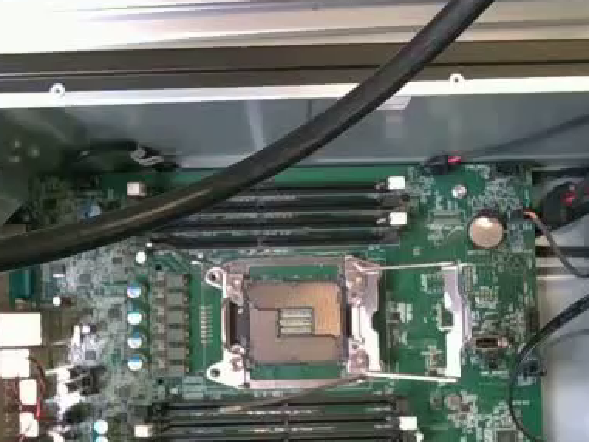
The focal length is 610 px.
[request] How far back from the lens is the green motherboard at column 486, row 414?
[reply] 346 mm
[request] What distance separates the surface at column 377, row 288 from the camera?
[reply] 351 mm
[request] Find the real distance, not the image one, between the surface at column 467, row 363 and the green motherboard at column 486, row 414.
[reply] 32 mm
